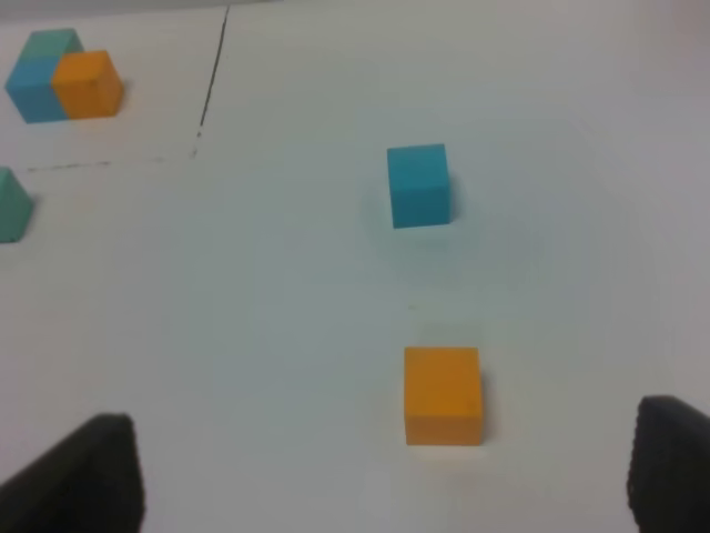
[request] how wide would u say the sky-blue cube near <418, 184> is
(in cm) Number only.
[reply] 4.0
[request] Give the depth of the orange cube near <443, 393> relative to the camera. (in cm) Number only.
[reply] 34.7
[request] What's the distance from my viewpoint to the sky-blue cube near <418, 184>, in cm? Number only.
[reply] 44.3
